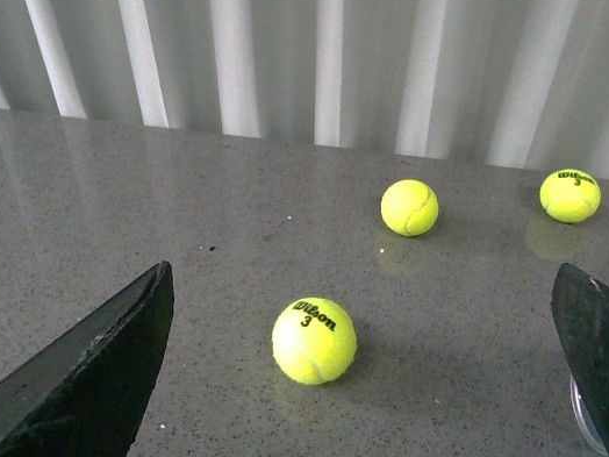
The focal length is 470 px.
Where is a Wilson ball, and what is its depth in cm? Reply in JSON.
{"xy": [314, 341], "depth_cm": 35.1}
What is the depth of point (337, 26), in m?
0.646
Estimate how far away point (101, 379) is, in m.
0.072
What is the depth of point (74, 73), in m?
0.784
